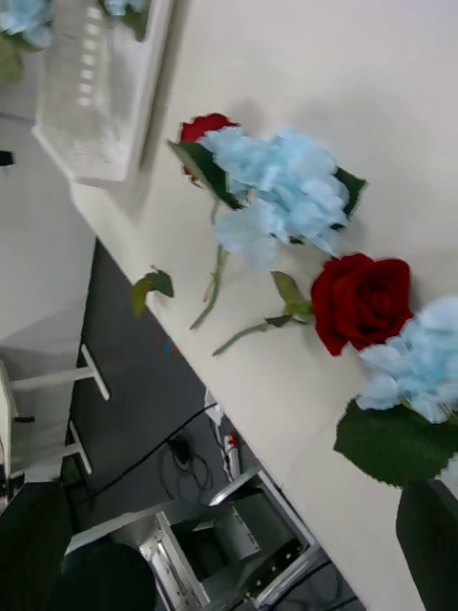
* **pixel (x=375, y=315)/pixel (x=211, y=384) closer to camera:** pixel (x=375, y=315)
